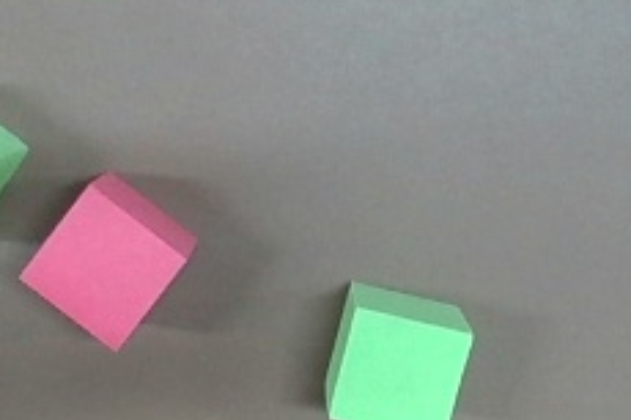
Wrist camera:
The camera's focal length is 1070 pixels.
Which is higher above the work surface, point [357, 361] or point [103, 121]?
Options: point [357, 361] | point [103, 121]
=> point [357, 361]
